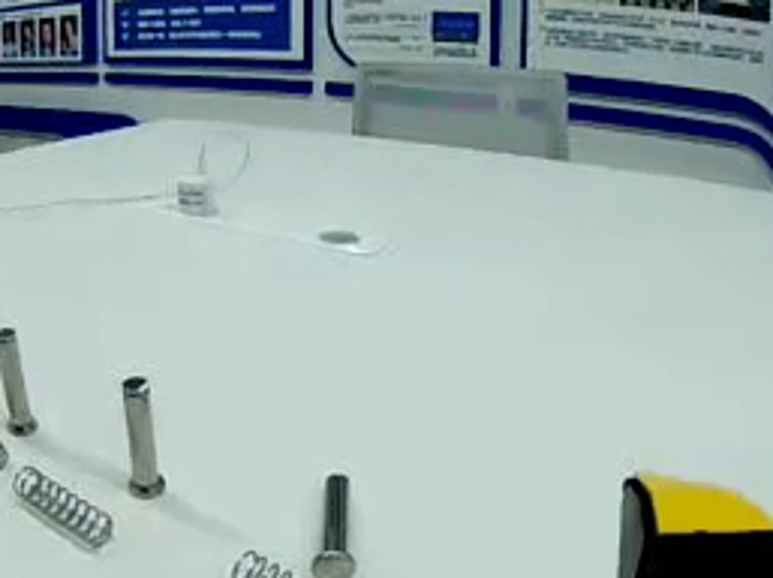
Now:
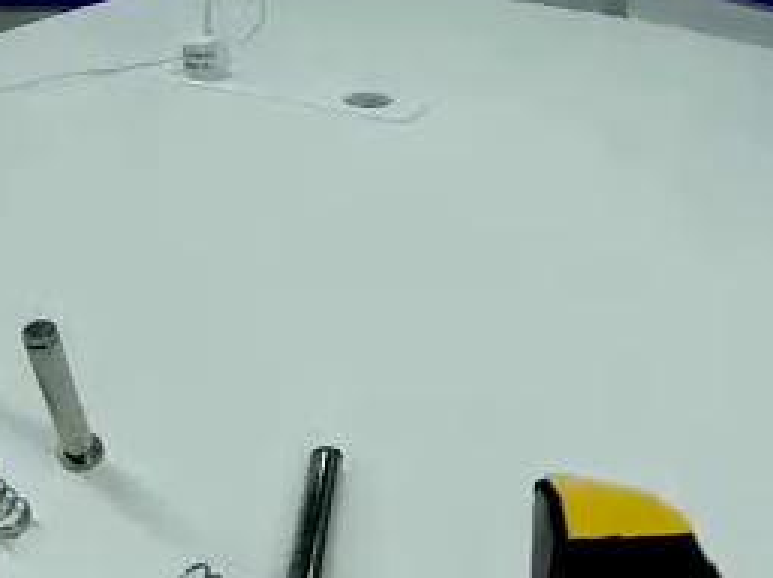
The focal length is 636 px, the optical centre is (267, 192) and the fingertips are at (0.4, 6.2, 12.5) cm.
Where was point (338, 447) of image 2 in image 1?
[347, 475]
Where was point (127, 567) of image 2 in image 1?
[192, 562]
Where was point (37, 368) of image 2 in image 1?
[129, 414]
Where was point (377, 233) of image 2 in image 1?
[359, 338]
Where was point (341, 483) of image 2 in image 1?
[352, 498]
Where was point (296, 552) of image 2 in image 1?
[325, 535]
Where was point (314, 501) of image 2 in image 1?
[334, 505]
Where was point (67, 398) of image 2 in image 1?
[146, 441]
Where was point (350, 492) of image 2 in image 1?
[359, 506]
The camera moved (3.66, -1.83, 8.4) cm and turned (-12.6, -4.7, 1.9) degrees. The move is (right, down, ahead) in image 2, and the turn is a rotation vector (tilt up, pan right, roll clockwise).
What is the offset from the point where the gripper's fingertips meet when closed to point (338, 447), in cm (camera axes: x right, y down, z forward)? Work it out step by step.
Match in image 1: (347, 475)
Lens distortion: too large to triangulate
Estimated depth ≈ 19.3 cm
Right of the camera ≈ 2.3 cm
Down from the camera ≈ 8.2 cm
Offset = (right, down, depth) - fingertips = (2.3, 8.2, 19.3) - (0.4, 6.2, 12.5) = (1.9, 2.0, 6.8) cm
Between the fingers? no
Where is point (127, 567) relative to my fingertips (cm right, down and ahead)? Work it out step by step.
Match in image 1: (192, 562)
Lens distortion: significant, but it mostly cancels in the depth
Corrected for the turn = (192, 562) rotated by (12.6, 4.7, -1.9) degrees = (258, 393)
Disparity in y = 393 - 567 = -174 px
Pixels from centre = 393 - 192 = 201 px
Depth = (focal length × move down - pixels from centre × move ahead) / disparity = (636 × (-1.83) - 201 × 8.4) / (-174) = (-1163.88 - 1688.4) / (-174) = -2852.28 / (-174) = 16.4 cm
Right of the camera ≈ -4.2 cm
Down from the camera ≈ 11.3 cm
Offset = (right, down, depth) - fingertips = (-4.2, 11.3, 16.4) - (0.4, 6.2, 12.5) = (-4.6, 5.1, 3.9) cm
Between the fingers? no
